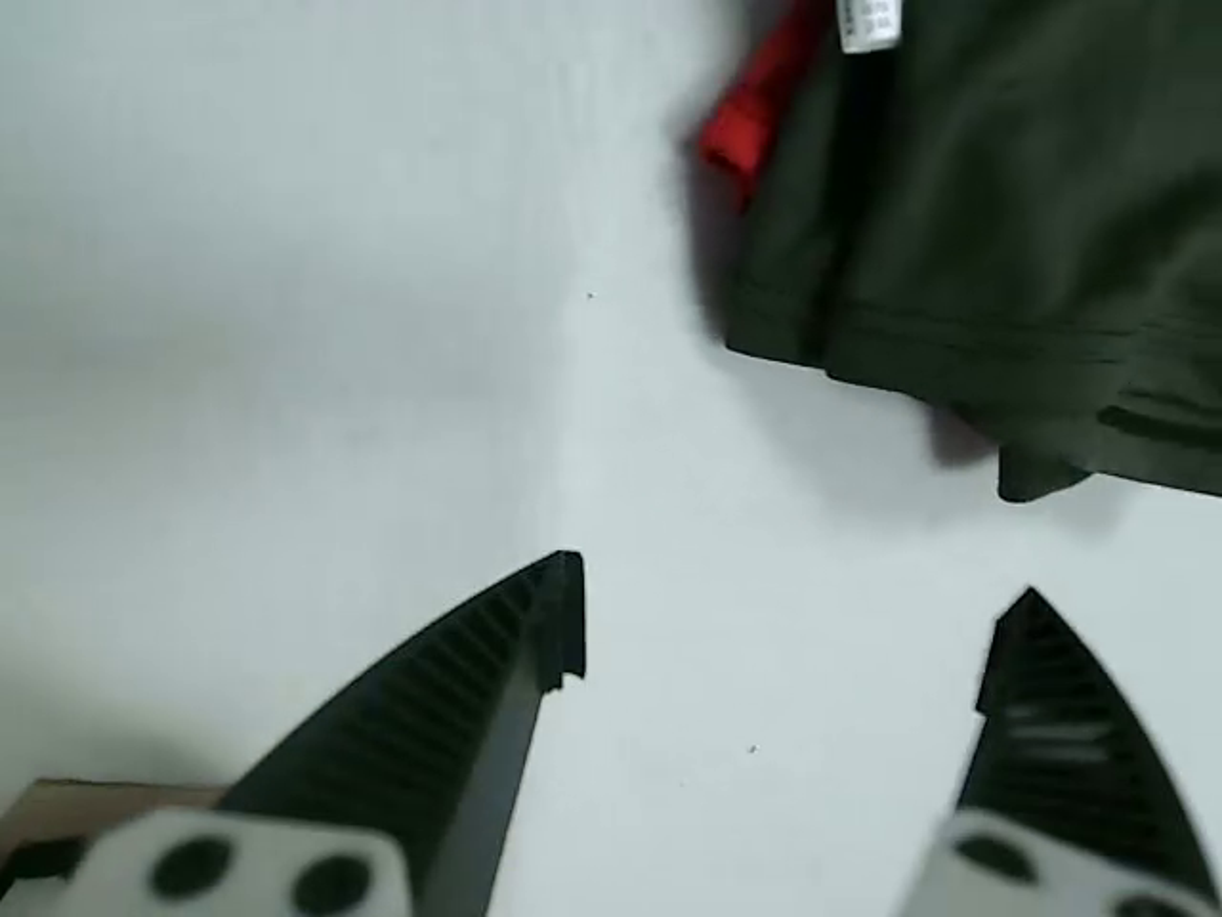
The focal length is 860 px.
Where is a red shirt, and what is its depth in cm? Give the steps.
Location: (753, 104)
Edges: (736, 81), (788, 106)
Size in the image = √((788 − 736)² + (106 − 81)²) = 58 px
Real size ≈ 1.3 cm
Depth = focal length × real size / size in the image = 860 × 1.3 / 58 = 19.3 cm
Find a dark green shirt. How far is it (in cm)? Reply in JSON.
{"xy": [991, 191], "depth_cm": 18.1}
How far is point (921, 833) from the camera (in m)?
0.25
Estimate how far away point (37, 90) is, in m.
0.18
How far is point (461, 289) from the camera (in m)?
0.20
